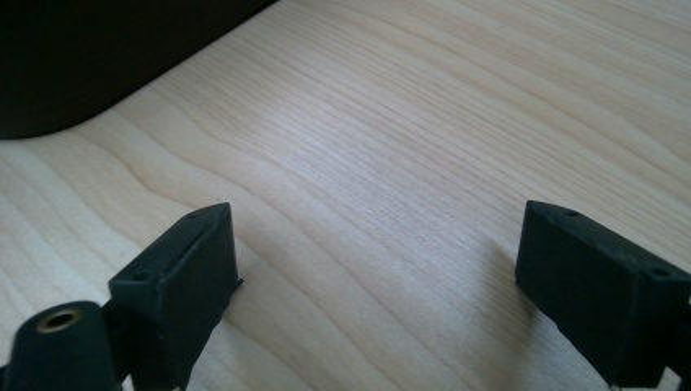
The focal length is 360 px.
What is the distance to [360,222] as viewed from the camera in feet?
0.36

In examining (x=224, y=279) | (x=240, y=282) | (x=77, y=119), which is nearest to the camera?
(x=224, y=279)

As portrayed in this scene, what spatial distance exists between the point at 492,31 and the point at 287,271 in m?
0.13

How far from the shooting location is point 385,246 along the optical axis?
10.6cm

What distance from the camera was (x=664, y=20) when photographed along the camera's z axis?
157 mm

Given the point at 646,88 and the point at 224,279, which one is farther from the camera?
the point at 646,88

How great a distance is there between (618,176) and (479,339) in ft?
0.25

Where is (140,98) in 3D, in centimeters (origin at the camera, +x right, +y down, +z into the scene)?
(-7.8, -3.7, 13.5)

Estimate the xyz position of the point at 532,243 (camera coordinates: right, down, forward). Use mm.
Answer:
(43, 11, 81)

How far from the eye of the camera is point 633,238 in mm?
108

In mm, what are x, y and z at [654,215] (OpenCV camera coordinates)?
(98, 7, 111)

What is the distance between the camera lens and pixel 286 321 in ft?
0.31

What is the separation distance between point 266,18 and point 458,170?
10.9 centimetres

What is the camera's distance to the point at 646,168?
0.393 ft

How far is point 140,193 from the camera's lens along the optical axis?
0.377 ft

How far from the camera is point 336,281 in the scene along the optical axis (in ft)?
0.33

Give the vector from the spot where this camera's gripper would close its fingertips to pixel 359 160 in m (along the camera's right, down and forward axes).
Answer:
(-0.004, -0.018, 0.009)

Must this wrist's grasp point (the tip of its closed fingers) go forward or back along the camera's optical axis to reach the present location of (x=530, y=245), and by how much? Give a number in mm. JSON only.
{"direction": "back", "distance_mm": 31}

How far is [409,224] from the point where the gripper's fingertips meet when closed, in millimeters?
12

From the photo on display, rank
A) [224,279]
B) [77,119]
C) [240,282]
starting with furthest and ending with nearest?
[77,119]
[240,282]
[224,279]

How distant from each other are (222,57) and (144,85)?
0.03 meters

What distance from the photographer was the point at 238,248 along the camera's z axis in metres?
0.11

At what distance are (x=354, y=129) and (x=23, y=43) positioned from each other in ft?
0.33

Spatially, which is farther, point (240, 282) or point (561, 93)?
point (561, 93)

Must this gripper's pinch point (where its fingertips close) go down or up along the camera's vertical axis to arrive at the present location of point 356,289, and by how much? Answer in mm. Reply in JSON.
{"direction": "down", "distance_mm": 20}

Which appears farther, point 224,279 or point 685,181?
point 685,181
